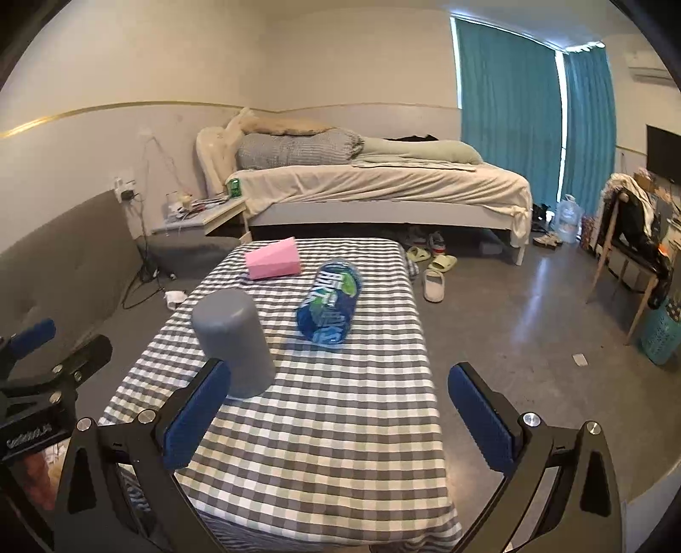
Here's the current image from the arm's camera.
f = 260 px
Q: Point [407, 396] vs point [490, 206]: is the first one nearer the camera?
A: Yep.
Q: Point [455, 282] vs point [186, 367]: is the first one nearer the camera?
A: Nope.
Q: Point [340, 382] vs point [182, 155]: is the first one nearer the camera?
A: Yep.
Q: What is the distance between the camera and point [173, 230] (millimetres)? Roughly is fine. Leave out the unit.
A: 1104
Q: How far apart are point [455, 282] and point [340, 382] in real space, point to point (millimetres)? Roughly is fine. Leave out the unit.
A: 1289
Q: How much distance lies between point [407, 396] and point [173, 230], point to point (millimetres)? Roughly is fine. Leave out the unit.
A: 1305
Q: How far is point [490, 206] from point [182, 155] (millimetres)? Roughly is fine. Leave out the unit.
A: 1908
